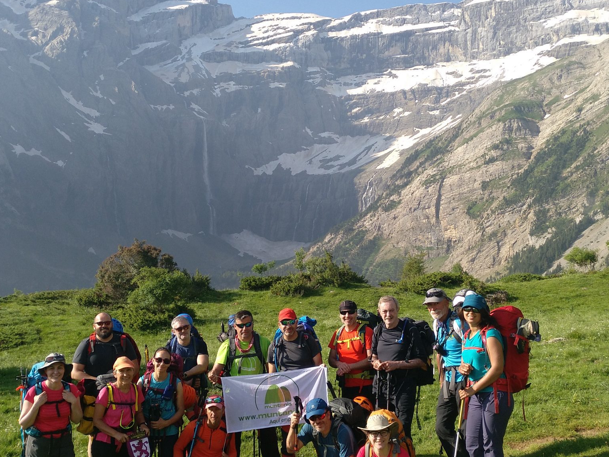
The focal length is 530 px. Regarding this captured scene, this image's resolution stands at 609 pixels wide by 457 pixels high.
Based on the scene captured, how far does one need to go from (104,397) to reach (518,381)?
660 centimetres

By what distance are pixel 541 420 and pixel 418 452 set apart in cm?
321

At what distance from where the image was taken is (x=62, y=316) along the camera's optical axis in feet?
96.6

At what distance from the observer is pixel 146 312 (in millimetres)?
27774

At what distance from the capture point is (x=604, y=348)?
57.0 feet

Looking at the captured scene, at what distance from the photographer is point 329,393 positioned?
1213 centimetres

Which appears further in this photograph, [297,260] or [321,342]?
[297,260]

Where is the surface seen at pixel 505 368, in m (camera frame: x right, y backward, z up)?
(3.08, -8.15, -2.14)

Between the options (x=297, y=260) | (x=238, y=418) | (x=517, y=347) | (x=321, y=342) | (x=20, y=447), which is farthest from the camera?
(x=297, y=260)

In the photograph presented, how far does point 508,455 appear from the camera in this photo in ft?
33.5

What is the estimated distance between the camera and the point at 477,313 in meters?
7.98

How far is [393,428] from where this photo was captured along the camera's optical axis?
7.87 meters

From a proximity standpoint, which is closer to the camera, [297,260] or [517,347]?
[517,347]

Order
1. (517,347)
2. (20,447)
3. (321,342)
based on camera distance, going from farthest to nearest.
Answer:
1. (321,342)
2. (20,447)
3. (517,347)

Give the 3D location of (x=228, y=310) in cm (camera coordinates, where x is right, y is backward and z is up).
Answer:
(-423, -3001, -460)

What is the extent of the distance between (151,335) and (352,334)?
17802mm

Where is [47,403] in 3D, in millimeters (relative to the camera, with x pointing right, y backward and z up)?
(-4034, -8492, -2756)

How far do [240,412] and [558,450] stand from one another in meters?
5.95

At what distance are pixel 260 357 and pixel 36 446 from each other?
3.94m

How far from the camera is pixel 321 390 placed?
390 inches

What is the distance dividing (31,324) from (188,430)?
21.8 meters

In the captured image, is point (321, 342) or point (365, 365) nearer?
point (365, 365)

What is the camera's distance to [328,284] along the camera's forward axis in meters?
35.8
